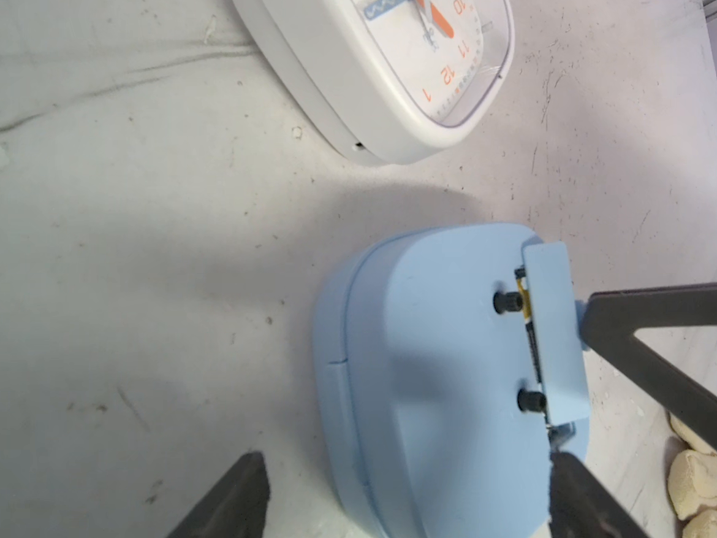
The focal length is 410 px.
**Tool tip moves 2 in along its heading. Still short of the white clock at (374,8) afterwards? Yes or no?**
Yes.

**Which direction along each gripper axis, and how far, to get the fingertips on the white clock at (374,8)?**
Left by 0.5 in; up by 3.6 in; forward by 3.1 in.

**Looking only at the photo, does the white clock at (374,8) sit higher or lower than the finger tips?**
Higher.

